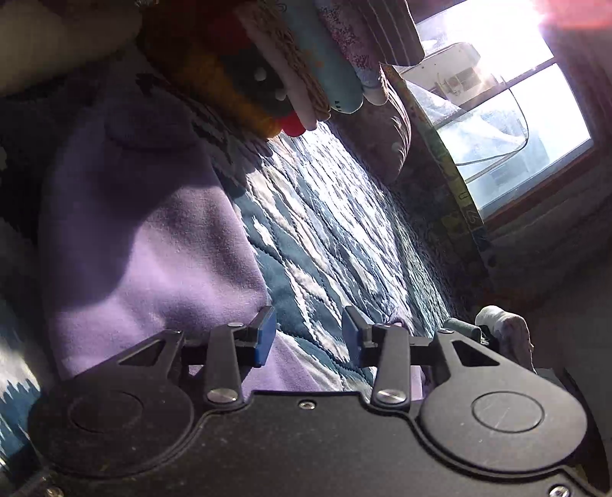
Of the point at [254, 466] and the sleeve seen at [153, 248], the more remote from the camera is the sleeve seen at [153, 248].
